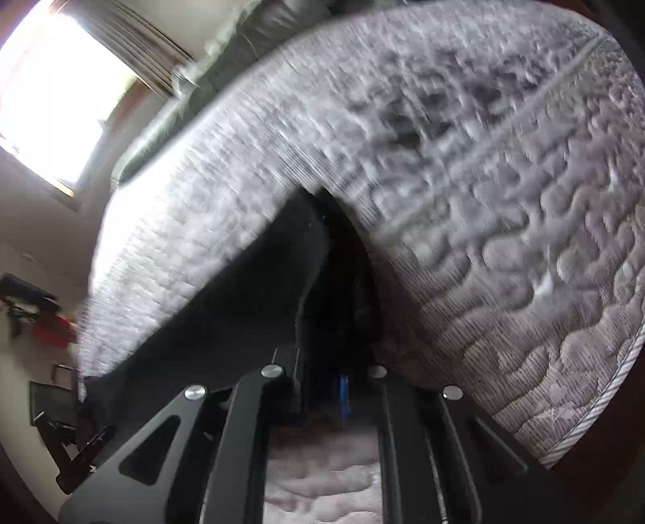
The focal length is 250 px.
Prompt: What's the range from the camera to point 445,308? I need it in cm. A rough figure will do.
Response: 11 cm, roughly.

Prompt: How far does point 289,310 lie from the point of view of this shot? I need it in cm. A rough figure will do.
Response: About 15 cm.

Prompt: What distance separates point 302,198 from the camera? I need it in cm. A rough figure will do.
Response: Roughly 17 cm from the viewpoint.

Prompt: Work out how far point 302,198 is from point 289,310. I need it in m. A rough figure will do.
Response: About 0.08 m, straight-line.

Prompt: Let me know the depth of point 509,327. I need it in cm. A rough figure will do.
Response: That's 9 cm.

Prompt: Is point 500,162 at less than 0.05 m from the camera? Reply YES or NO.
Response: NO.

